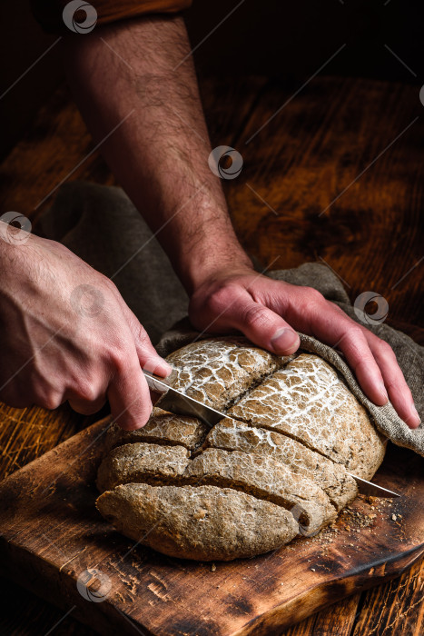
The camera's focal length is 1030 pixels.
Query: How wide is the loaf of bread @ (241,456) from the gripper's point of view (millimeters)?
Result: I'd estimate 202 millimeters.
